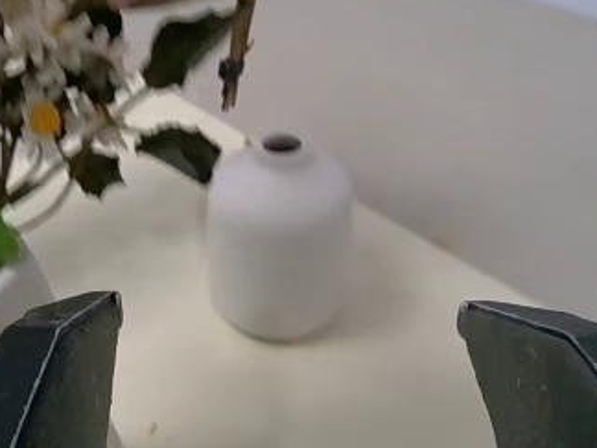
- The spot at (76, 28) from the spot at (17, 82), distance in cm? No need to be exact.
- 2 cm.
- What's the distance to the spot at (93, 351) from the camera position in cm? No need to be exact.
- 9 cm.
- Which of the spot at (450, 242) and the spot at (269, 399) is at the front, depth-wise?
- The spot at (269, 399).
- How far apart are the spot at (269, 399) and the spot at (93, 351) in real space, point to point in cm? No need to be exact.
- 26 cm.
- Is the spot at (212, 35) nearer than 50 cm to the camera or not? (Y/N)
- Y.
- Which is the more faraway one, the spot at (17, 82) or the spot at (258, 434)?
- The spot at (258, 434).
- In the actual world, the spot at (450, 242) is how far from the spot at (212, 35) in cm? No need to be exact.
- 26 cm.
